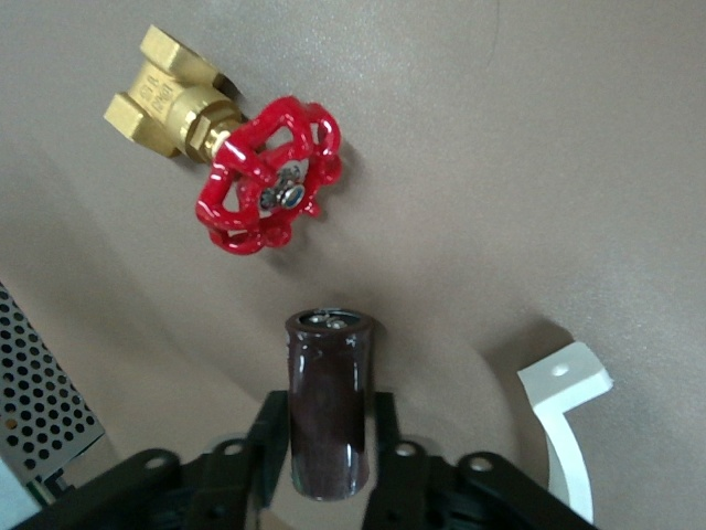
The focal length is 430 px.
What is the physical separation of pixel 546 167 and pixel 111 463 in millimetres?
216

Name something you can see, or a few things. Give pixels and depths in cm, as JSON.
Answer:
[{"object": "dark cylindrical electrolytic capacitor", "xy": [328, 401], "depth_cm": 13.9}]

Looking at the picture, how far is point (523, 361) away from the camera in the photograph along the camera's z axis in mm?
158

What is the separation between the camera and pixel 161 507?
0.344 feet

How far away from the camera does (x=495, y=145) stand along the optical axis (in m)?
0.145

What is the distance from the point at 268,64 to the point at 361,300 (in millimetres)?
90

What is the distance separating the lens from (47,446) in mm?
163

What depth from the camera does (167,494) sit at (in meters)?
0.106

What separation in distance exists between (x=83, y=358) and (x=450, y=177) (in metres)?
0.167

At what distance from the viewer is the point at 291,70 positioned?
14.8 centimetres

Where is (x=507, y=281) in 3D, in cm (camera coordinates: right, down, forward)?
(5.4, 0.4, 15.3)

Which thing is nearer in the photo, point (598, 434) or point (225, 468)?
point (225, 468)

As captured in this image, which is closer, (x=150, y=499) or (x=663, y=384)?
(x=150, y=499)

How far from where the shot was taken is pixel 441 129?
0.478 ft

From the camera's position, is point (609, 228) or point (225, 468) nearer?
point (225, 468)

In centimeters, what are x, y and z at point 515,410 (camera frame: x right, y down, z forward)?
(6.1, 5.3, 16.2)

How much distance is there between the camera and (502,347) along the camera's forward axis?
15.8 centimetres

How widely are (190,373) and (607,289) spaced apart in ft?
0.533
